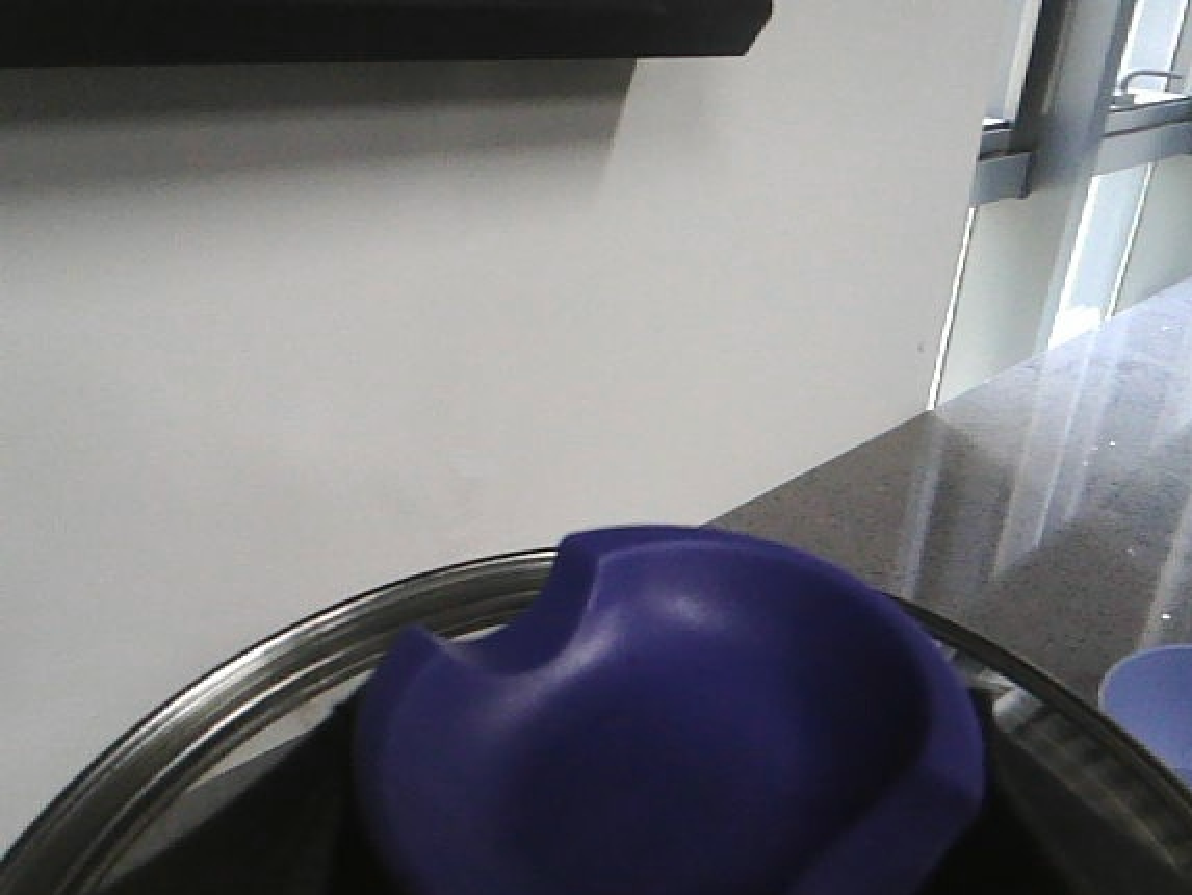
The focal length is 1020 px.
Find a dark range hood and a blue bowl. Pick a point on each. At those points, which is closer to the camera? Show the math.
Dark range hood: at (344, 36), depth ≈ 29.4 cm
Blue bowl: at (681, 785), depth ≈ 10.4 cm
Depths: 10.4 < 29.4
Closer: blue bowl
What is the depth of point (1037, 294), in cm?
156.2
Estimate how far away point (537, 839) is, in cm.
9.6
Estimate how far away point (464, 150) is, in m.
0.41
